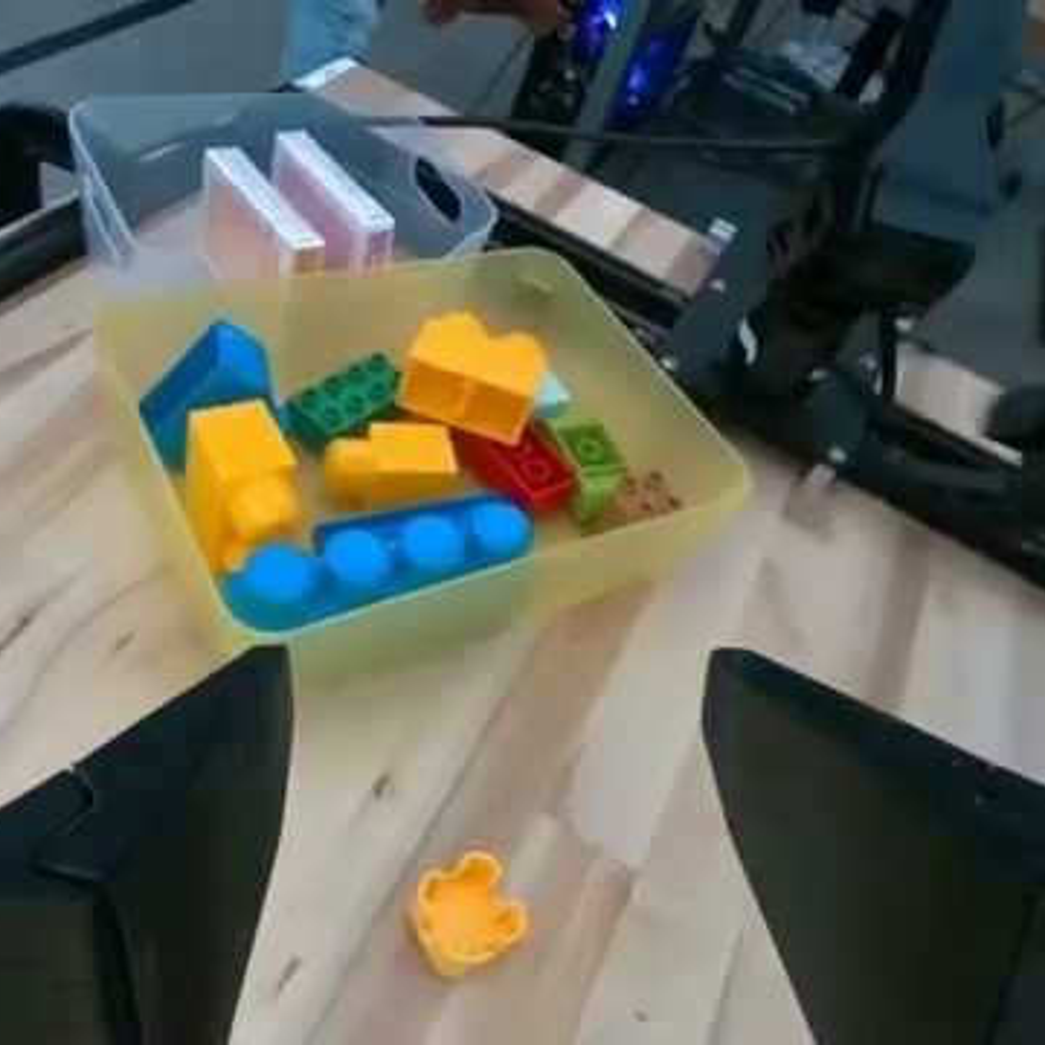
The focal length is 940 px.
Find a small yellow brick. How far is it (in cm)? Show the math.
Pixel: (465, 912)
Edge pixels: (442, 868), (489, 961)
Span in the image = sqrt((489 - 442)^2 + (961 - 868)^2) = 104 px
Actual span: about 3.5 cm
Distance = focal length * actual span / span in the image = 940 * 3.5 / 104 = 31.6 cm
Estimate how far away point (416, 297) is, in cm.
48.7
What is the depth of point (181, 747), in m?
0.077
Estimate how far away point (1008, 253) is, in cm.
281.8
